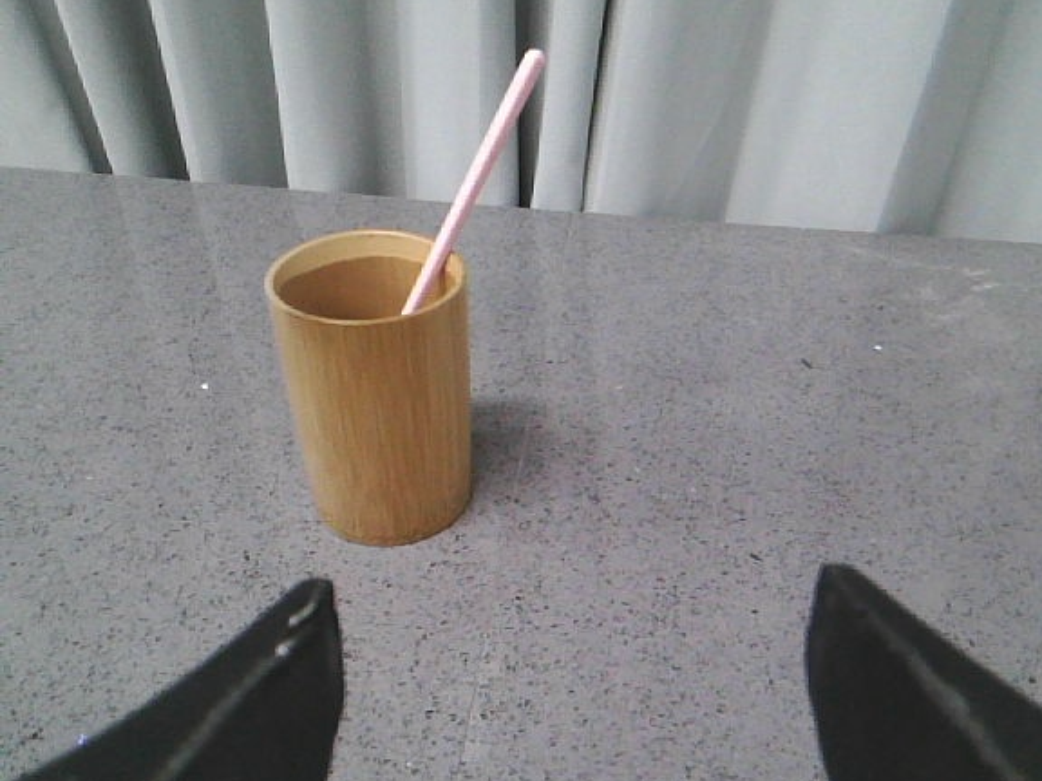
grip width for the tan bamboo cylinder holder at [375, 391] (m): 0.08
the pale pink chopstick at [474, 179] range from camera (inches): 15
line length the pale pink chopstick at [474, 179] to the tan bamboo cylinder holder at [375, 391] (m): 0.10
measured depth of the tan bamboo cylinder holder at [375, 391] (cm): 37
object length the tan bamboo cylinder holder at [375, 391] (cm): 15
